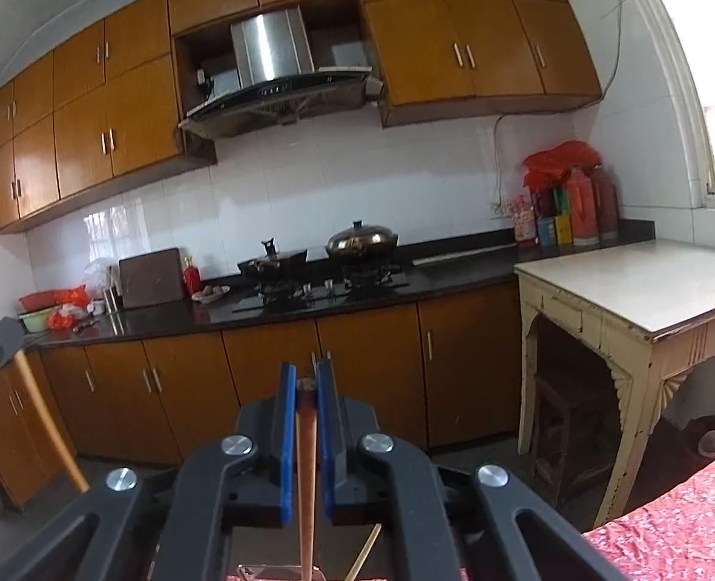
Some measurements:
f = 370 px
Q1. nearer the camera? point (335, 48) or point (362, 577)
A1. point (362, 577)

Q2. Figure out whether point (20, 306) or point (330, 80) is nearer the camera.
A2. point (330, 80)

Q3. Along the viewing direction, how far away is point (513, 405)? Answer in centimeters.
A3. 144

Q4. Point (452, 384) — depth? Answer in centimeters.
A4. 141

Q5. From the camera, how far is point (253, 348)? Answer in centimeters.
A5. 138

